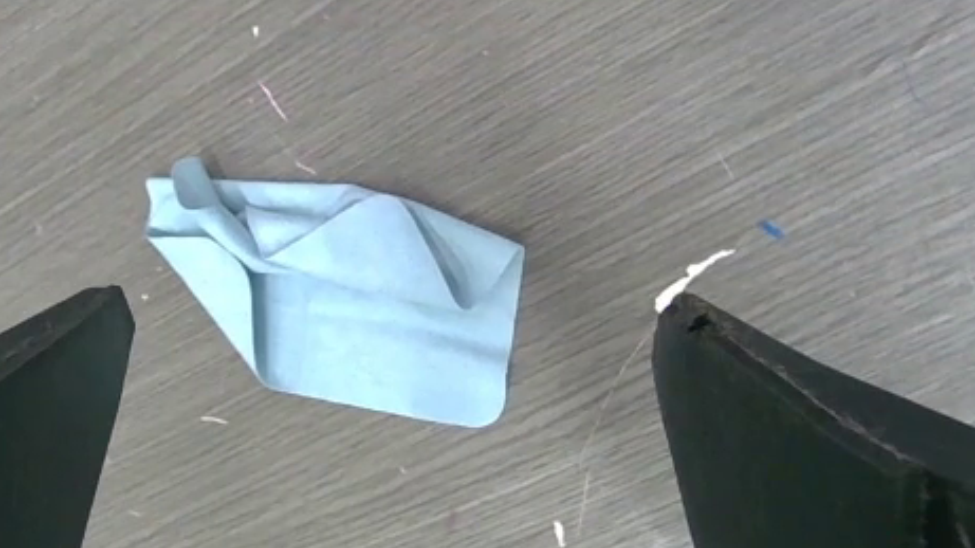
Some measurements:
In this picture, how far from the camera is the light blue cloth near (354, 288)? 301 mm
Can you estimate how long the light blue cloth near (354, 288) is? 121 mm
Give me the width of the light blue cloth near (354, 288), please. 72 mm
